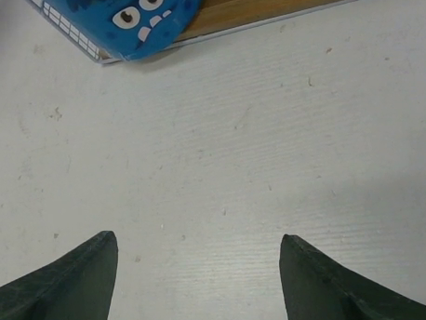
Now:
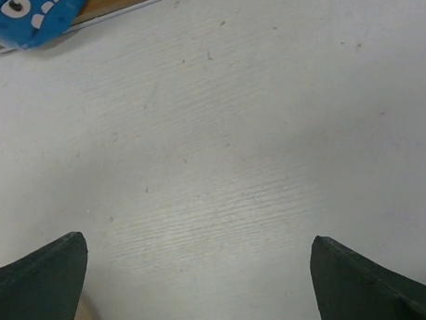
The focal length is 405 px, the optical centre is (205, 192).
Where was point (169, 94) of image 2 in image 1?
[262, 117]
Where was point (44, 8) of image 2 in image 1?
[152, 22]
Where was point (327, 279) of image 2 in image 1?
on the gripper
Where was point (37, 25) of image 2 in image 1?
[143, 38]
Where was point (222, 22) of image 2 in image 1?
[329, 49]
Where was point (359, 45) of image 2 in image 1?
out of view
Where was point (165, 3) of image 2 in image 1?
[270, 26]
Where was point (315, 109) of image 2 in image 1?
[425, 149]
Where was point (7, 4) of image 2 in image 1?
[119, 14]
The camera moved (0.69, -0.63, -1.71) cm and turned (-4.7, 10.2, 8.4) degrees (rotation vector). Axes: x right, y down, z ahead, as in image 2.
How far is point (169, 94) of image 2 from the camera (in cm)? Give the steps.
In image 1: (262, 117)
Lens distortion: small
Without the rotation = (262, 117) rotated by (4.7, -10.2, -8.4) degrees = (176, 80)
Shift in y = 80 - 94 = -14 px
Pixels from centre = 80 - 192 = -112 px
Depth = (focal length · move down - pixels from centre · move ahead) / shift = (405 · (-0.63) - (-112) · (-1.71)) / (-14) = (-255.15 - 191.52) / (-14) = -446.67 / (-14) = 31.9 cm
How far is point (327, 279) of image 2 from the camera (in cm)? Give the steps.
In image 1: it moves with the camera, so can't triangulate
Estimated depth ≈ 12.6 cm
